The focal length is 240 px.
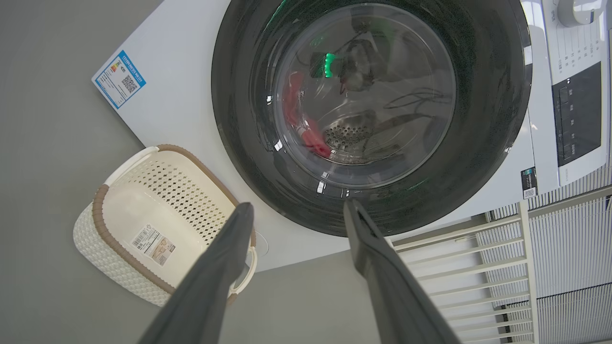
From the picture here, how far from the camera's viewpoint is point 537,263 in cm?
126.4

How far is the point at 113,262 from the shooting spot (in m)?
0.285

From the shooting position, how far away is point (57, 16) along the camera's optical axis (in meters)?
0.399

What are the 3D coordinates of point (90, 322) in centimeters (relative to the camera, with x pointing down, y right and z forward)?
(21.9, -30.1, 30.7)

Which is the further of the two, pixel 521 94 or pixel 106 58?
pixel 106 58

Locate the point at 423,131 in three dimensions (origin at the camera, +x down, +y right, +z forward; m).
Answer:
(-0.057, 0.197, 0.388)

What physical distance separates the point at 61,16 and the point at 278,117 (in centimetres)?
45.5

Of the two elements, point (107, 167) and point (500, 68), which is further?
point (107, 167)

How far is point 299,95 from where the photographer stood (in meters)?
0.427

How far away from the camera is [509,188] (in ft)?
1.292

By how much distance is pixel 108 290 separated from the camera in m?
0.343

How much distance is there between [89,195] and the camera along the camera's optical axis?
369 millimetres

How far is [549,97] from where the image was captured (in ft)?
1.057

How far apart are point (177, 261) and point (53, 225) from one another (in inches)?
8.26

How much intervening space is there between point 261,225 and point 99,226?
29.6 cm

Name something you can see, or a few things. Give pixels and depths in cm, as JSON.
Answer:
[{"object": "white slatted rack", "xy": [478, 268], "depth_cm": 130.9}]

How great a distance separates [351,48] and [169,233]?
1.588 feet
